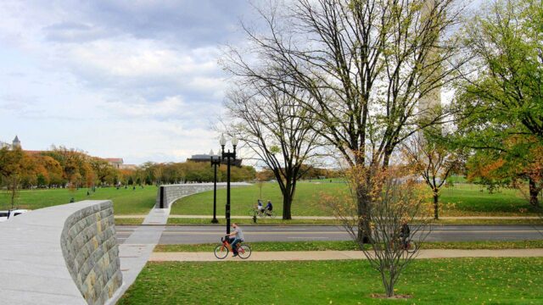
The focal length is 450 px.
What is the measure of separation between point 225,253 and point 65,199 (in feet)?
132

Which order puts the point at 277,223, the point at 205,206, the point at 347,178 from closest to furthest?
the point at 347,178 → the point at 277,223 → the point at 205,206

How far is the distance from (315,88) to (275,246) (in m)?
7.32

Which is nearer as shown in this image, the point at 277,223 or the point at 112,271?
the point at 112,271

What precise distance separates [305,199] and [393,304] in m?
43.5

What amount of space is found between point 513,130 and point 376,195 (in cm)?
1444

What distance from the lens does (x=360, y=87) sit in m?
22.3

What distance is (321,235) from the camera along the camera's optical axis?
24.7 meters

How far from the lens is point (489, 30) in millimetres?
22656

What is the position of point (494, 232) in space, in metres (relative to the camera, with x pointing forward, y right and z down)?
(27.09, 13.35, 4.81)

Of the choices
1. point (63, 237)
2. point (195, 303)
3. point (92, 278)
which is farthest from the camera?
point (195, 303)

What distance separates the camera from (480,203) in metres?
44.8

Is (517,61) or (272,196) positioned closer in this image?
(517,61)

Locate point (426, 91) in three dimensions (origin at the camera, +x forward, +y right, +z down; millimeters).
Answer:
(20484, 7016, -2787)

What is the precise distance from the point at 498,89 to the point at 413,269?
1212 centimetres

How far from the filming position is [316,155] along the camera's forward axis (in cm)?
3198

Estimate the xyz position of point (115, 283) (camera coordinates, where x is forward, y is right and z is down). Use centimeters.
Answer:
(1055, -363, 306)

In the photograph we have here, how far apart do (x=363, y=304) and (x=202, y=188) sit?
6091 cm

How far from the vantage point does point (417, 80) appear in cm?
2016

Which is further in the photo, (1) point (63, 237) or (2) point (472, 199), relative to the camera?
(2) point (472, 199)

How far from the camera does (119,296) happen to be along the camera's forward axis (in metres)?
10.3

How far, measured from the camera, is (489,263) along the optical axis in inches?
650

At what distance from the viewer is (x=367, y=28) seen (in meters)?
20.3
